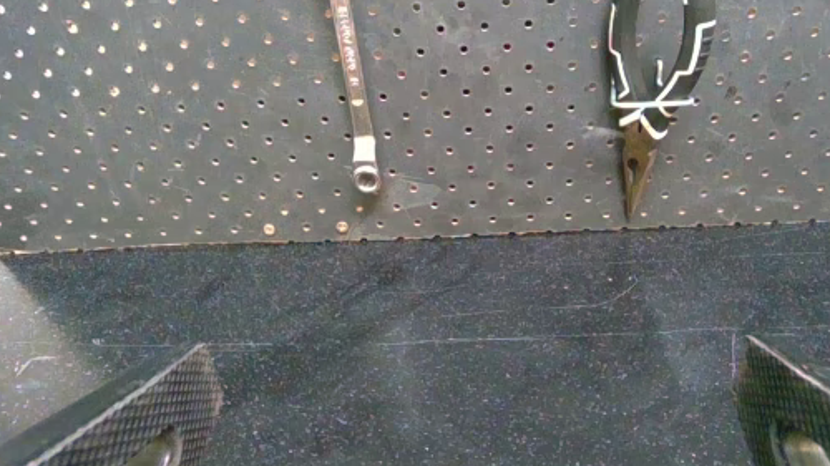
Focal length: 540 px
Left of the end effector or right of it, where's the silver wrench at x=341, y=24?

left

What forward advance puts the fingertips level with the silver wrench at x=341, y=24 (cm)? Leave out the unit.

23.3

